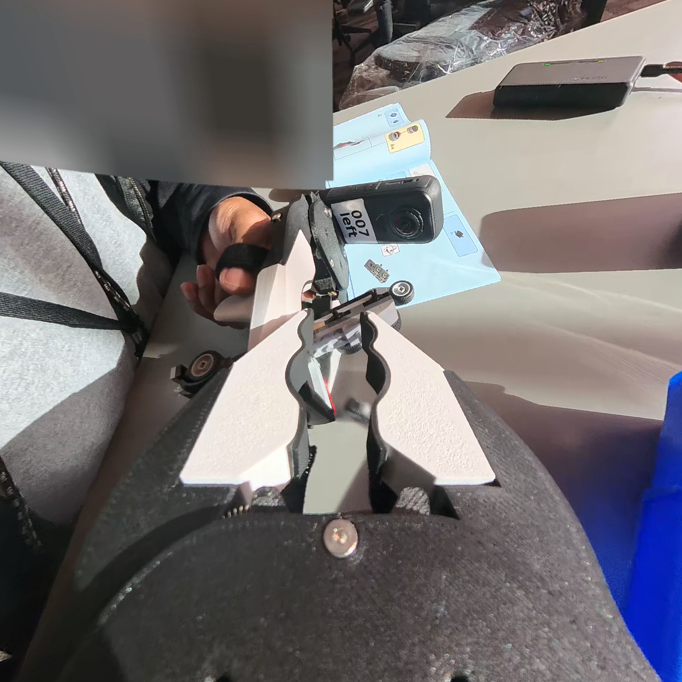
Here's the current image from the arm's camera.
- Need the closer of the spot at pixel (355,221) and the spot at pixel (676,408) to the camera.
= spot at pixel (676,408)
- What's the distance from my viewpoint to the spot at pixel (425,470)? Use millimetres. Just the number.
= 66
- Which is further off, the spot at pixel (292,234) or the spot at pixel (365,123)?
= spot at pixel (365,123)
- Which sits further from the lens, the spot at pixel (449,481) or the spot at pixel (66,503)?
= spot at pixel (66,503)
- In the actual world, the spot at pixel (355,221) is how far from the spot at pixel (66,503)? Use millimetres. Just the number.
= 315
